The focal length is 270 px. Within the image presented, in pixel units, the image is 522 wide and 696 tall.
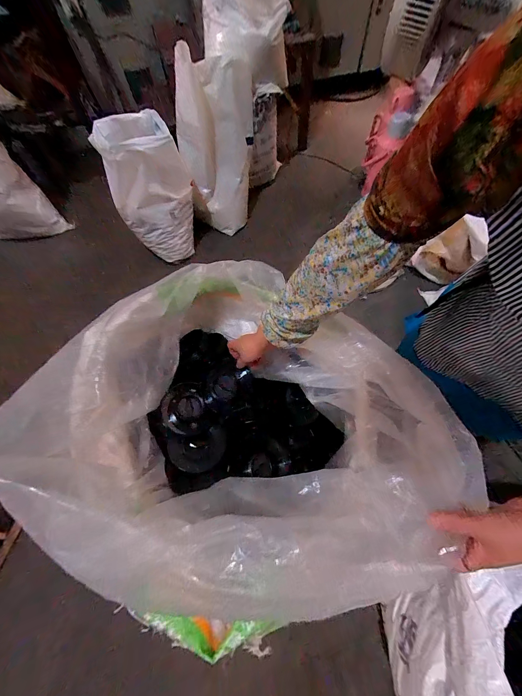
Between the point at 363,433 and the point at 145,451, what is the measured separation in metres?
0.465

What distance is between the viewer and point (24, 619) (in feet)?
3.511

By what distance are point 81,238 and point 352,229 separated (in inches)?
88.71

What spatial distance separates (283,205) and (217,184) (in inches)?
23.23

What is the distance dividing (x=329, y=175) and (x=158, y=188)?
1308 mm

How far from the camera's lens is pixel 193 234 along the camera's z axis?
149.6cm

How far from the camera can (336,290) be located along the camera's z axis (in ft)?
1.257

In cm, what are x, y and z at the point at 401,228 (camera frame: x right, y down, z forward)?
(14.3, -12.2, 27.7)

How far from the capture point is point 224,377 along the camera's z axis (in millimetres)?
659

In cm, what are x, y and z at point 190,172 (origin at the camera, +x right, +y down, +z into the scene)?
(-36.3, -89.8, 138.9)

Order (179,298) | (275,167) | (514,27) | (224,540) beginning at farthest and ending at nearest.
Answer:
(275,167), (179,298), (224,540), (514,27)

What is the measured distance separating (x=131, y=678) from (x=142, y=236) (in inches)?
71.28

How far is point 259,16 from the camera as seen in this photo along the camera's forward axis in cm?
121.4

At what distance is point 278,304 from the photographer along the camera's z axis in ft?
1.534

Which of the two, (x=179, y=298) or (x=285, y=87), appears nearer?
(x=179, y=298)

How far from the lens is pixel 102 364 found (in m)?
0.469

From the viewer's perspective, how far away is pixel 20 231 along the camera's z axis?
1.599 meters

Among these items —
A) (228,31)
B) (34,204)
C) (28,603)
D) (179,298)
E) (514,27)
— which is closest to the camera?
(514,27)

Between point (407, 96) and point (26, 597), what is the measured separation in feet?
9.701

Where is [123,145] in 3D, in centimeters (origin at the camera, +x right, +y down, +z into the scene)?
(-53.2, -78.3, 104.7)

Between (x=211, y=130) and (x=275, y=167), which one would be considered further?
(x=275, y=167)

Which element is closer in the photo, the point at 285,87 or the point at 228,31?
the point at 228,31

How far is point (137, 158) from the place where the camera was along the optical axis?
1.128 meters
